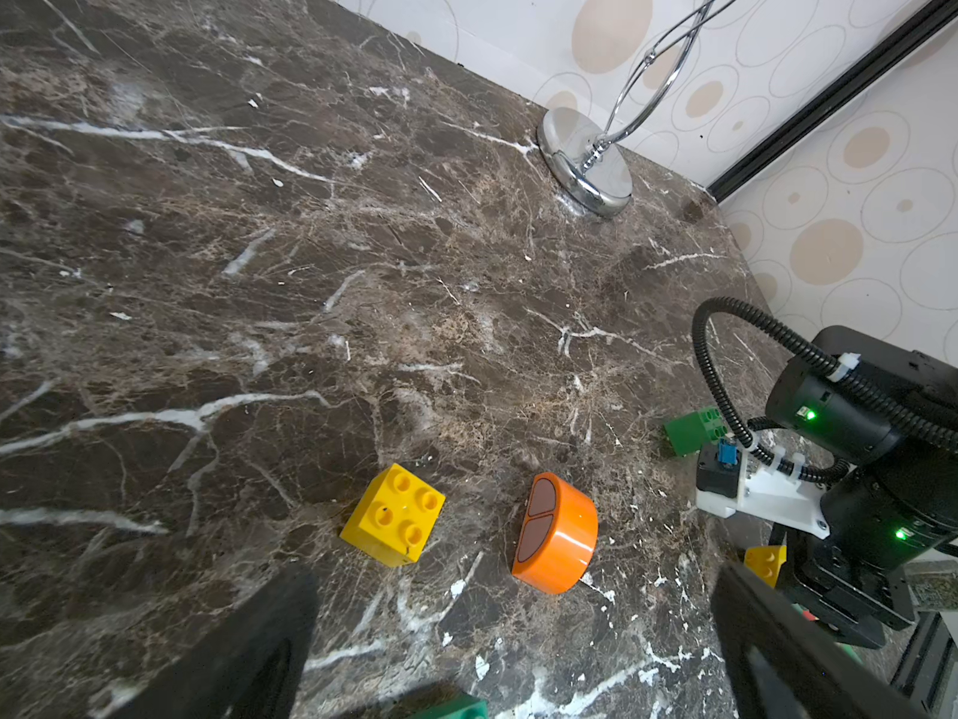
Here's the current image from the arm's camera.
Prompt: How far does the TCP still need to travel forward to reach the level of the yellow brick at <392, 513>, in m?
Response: 0.072m

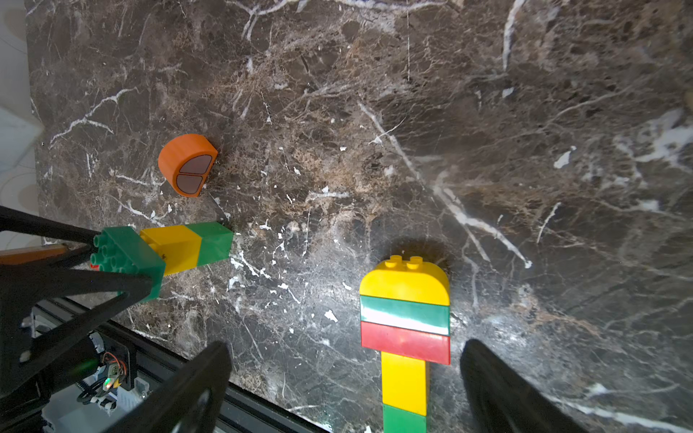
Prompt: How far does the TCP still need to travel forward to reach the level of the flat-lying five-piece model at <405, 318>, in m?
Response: 0.061m

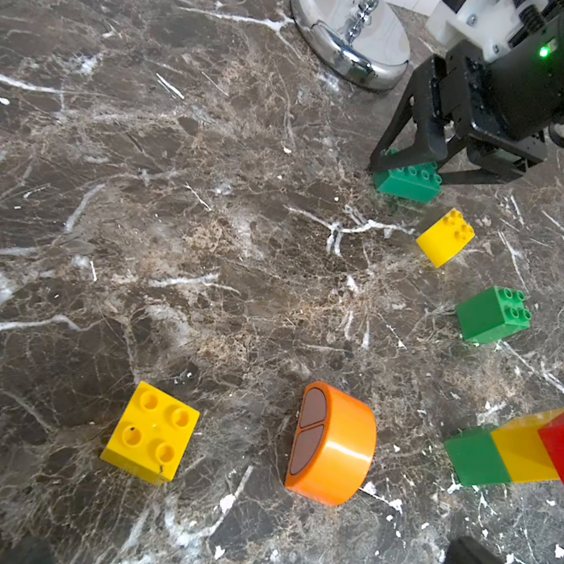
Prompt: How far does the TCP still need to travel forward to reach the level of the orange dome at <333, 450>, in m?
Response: 0.101m

